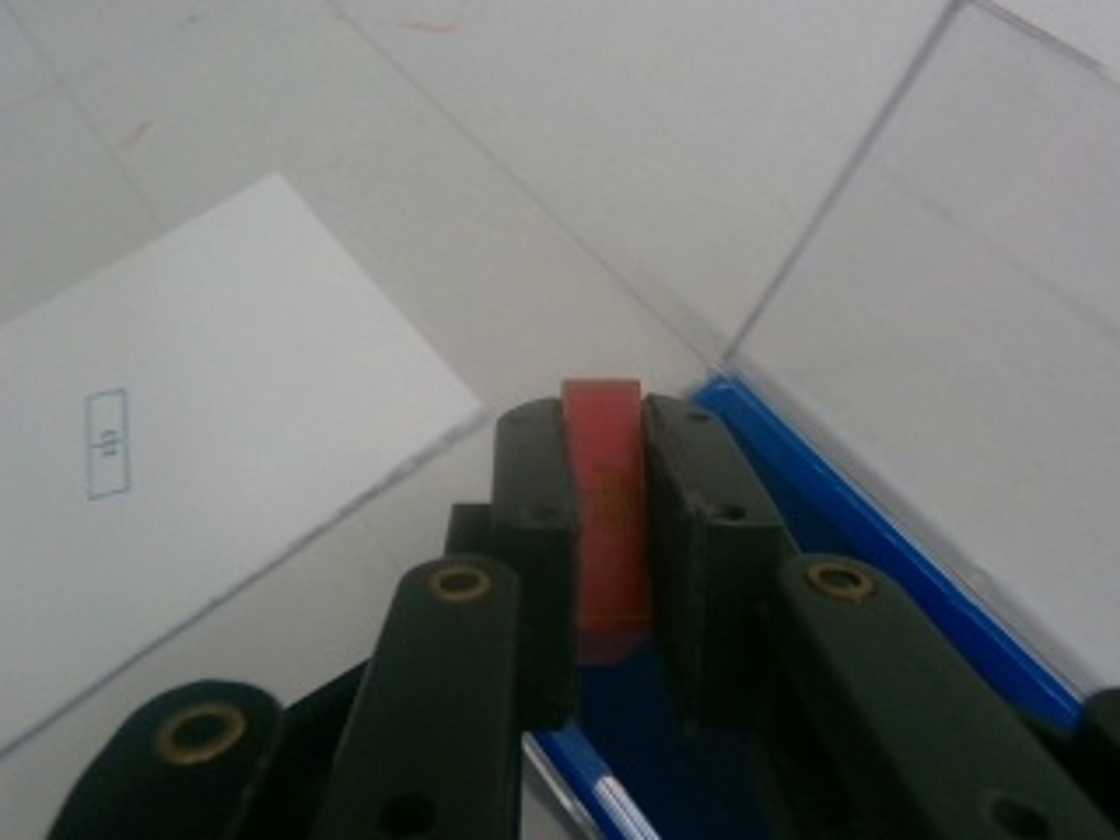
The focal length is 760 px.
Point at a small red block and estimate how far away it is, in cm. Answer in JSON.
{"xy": [603, 509], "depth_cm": 9.7}
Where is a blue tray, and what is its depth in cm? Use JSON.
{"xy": [862, 540], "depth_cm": 15.3}
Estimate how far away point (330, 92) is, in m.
0.246
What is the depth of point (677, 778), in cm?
13.5
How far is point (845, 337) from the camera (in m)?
0.195
